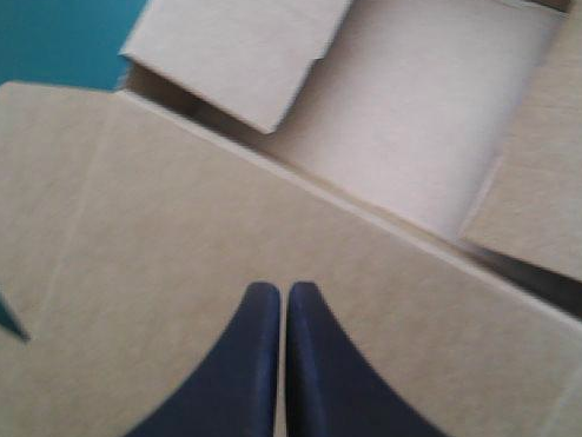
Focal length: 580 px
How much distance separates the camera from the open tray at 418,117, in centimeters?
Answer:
40 centimeters.
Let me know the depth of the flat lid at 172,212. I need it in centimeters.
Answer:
33 centimeters.
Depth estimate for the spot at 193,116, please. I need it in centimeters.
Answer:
44 centimeters.
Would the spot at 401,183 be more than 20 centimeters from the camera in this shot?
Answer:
Yes.
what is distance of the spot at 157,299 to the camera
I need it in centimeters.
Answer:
34 centimeters.
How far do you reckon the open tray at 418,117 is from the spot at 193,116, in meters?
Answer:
0.17 meters.
